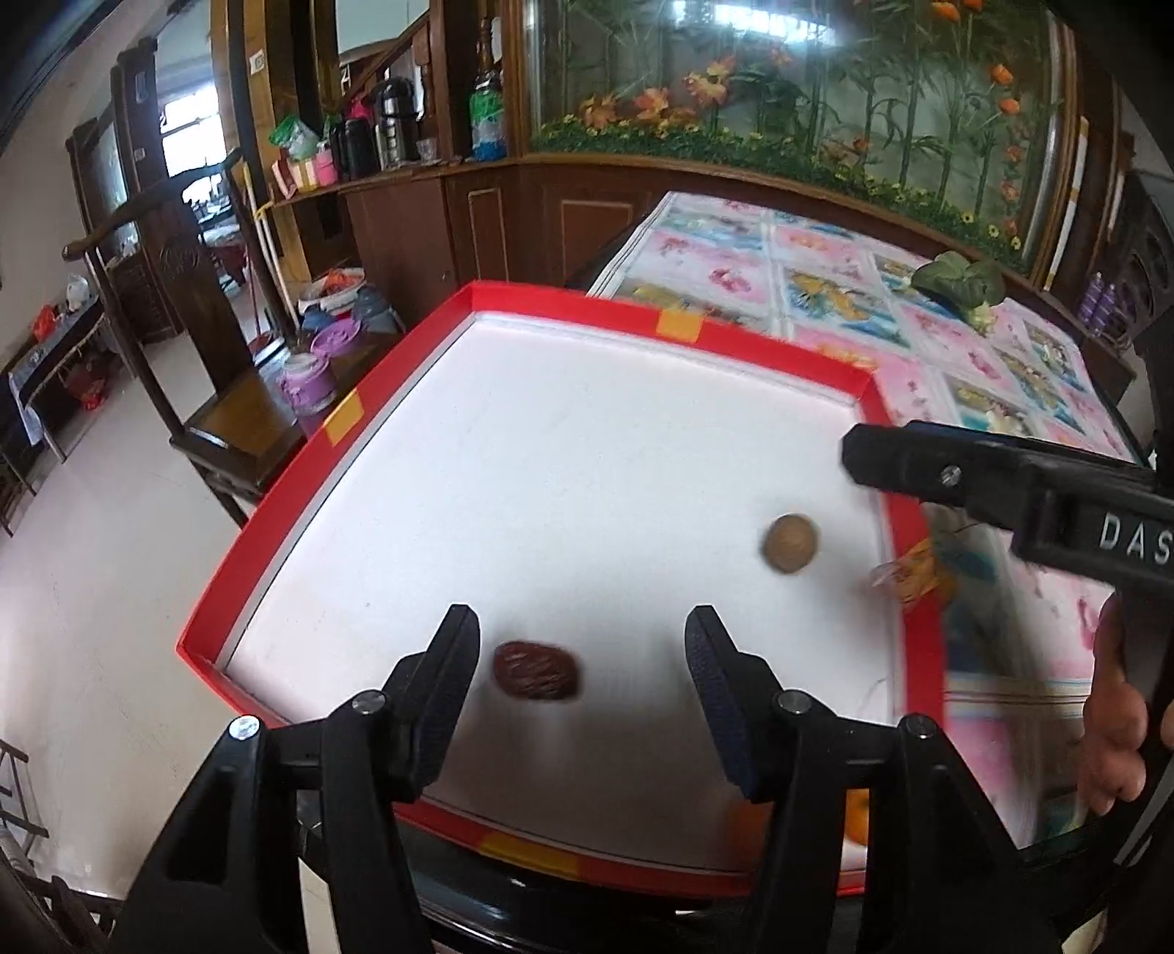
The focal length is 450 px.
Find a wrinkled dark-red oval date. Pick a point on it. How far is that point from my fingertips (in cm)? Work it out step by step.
Where the fingertips would meet: at (581, 614), depth ≈ 13.1 cm
Wrinkled dark-red oval date: at (536, 670), depth ≈ 12.6 cm
Forward = object depth − fingertip depth = 12.6 − 13.1 = -0.5 cm
Right of the fingertips ≈ -1.3 cm
Down from the fingertips ≈ 1.6 cm
Distance = √(forward² + right² + down²) = √((-0.5)² + (-1.3)² + 1.6²) = 2.1 cm
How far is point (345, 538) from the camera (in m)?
0.167
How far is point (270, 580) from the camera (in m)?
0.151
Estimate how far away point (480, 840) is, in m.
0.088
